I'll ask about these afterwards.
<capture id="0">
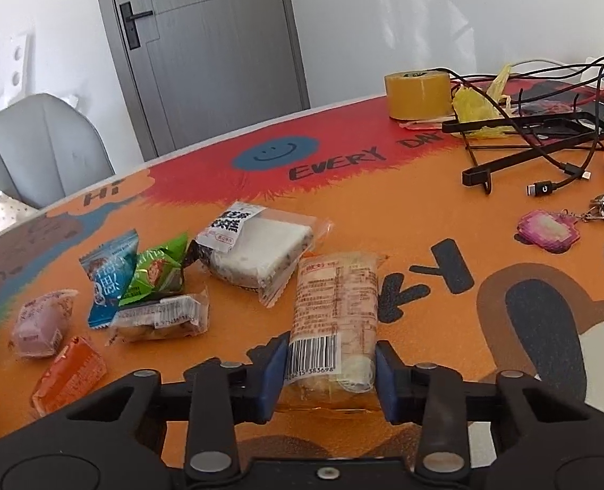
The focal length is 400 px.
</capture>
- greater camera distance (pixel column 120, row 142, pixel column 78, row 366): pixel column 120, row 142
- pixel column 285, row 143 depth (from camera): 44.2 cm
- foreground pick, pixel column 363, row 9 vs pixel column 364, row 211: pixel column 364, row 211
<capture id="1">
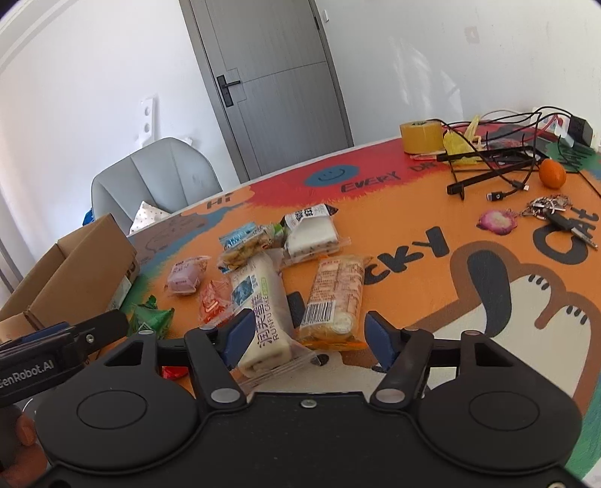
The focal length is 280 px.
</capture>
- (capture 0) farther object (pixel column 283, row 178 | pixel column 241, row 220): pixel column 283, row 178
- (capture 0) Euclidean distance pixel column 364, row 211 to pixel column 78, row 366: 21.4 cm
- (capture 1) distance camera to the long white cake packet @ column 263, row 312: 18.9 cm
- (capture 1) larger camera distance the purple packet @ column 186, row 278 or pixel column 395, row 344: the purple packet @ column 186, row 278
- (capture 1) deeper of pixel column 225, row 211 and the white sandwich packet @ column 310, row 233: pixel column 225, row 211
